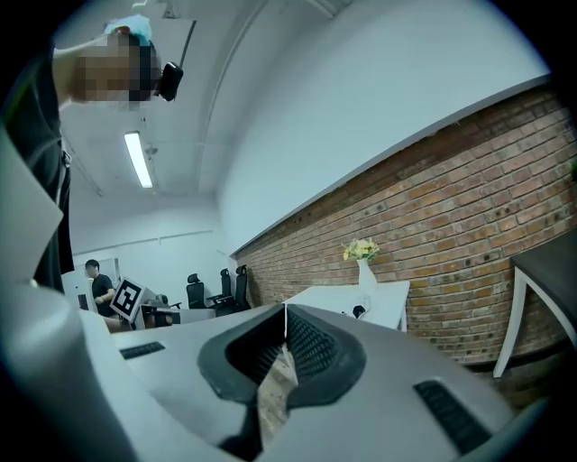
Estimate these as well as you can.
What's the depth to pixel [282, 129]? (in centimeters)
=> 101.2 centimeters
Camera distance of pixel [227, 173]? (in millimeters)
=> 2217 millimeters
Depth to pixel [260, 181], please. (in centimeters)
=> 138.9 centimeters
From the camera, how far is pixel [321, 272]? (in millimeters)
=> 1093 millimeters
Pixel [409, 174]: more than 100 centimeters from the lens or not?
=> no
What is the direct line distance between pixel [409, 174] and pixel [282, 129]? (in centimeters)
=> 102.1 centimeters
